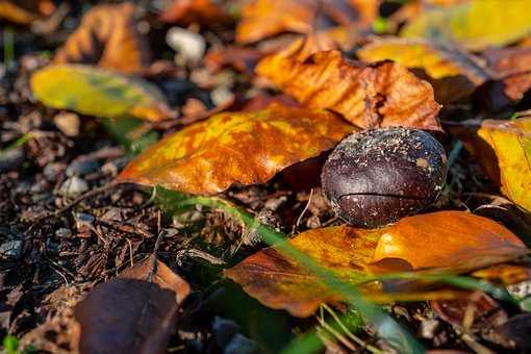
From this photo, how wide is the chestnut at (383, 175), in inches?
1.2in
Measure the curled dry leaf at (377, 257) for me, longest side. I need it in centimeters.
6.7cm
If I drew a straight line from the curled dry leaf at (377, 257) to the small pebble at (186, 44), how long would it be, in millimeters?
180mm
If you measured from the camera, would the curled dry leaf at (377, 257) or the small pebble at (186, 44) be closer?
The curled dry leaf
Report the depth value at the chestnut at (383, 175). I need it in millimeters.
229mm
